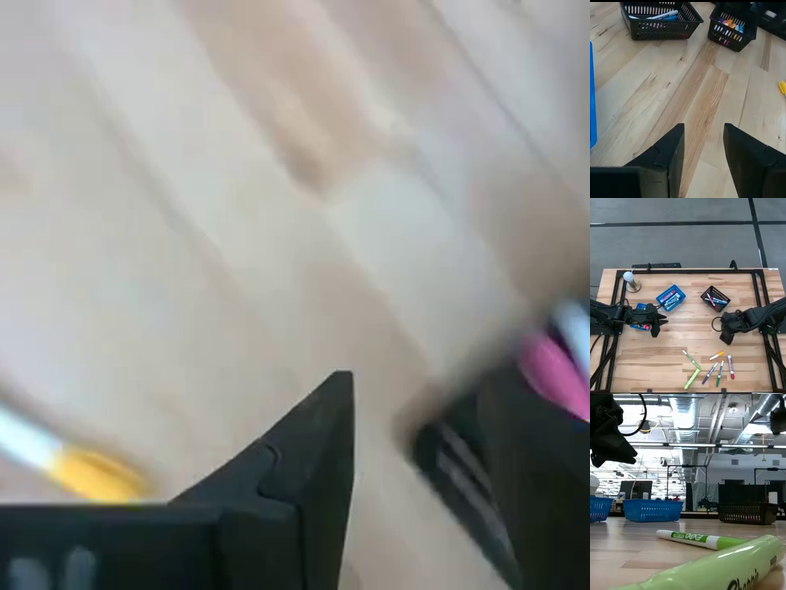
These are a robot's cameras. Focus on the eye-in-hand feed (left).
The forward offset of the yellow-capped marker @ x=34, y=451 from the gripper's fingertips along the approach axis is 6.9 cm.
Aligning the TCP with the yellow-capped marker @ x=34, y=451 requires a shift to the left.
